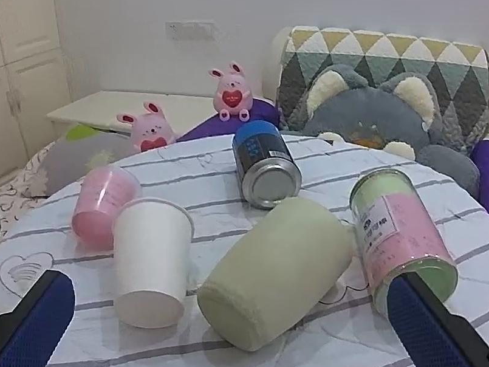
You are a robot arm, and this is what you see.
**Check which of the white paper cup at pixel column 153, row 260 and the pink cup at pixel column 102, row 204 is farther from the camera.
A. the pink cup B. the white paper cup**
A.

**In this picture, how far from the camera is the pink-and-green can at pixel column 403, row 233?
A. 160 mm B. 102 mm C. 65 mm D. 251 mm**
D.

**Which one's nearer, the pale green cup at pixel column 274, row 279 or the blue-and-black can at pixel column 264, row 163?
A. the pale green cup B. the blue-and-black can**
A.

